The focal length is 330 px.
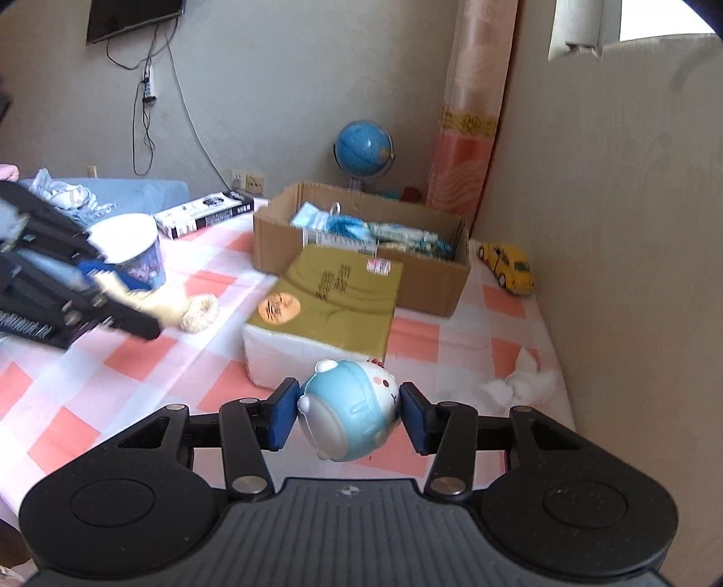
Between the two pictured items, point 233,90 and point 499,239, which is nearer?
point 499,239

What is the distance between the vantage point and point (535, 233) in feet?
1.486

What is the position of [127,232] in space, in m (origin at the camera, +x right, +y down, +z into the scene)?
(-0.232, -0.081, 0.289)

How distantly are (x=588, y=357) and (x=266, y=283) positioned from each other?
0.340 metres

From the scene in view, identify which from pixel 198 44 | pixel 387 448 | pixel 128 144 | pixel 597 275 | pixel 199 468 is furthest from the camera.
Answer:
pixel 128 144

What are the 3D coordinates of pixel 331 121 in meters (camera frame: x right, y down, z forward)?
(-0.069, -0.734, 1.168)

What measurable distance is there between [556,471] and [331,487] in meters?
0.046

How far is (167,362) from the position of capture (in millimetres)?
251

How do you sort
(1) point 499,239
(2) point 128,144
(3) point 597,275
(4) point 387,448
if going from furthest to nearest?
(2) point 128,144 > (1) point 499,239 > (3) point 597,275 > (4) point 387,448

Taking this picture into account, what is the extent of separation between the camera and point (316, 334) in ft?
0.702

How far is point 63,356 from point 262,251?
0.240 meters

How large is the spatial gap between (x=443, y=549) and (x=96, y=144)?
2201 millimetres

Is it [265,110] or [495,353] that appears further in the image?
[265,110]

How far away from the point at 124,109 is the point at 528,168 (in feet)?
5.969

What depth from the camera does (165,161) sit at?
1.377 m

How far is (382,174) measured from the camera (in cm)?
113.0

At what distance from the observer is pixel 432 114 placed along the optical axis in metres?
1.078

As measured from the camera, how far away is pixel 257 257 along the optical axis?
0.357 m

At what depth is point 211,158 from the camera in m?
1.340

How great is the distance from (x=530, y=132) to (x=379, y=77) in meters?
0.779

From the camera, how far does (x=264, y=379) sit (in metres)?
0.239

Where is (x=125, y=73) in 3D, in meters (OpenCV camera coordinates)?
(-1.134, -1.195, 1.093)
